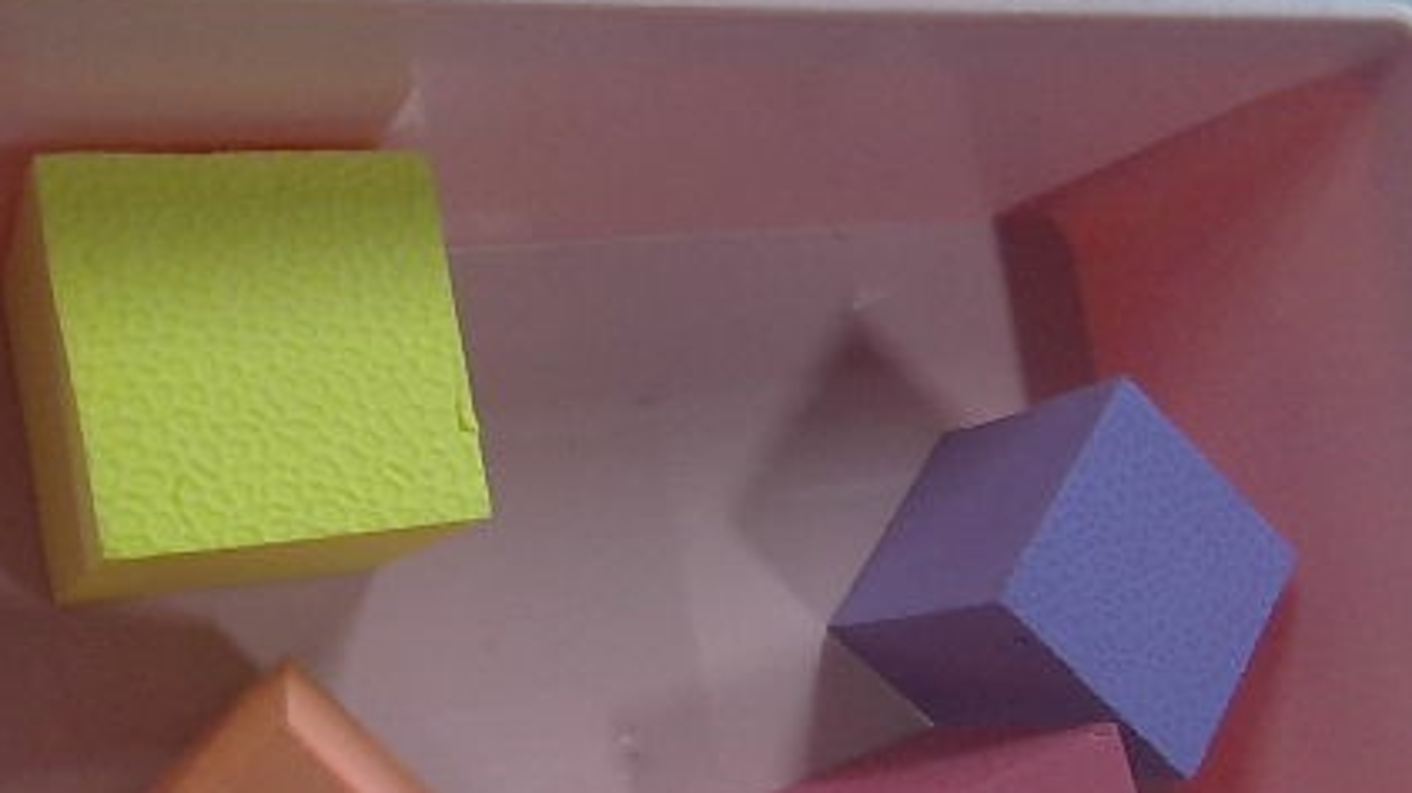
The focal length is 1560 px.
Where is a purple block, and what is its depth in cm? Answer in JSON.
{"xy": [1072, 570], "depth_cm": 31.1}
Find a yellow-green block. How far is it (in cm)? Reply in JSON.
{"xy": [239, 349], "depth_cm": 23.7}
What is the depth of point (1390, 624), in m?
0.340
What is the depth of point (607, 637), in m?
0.329
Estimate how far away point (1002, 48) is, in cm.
28.0
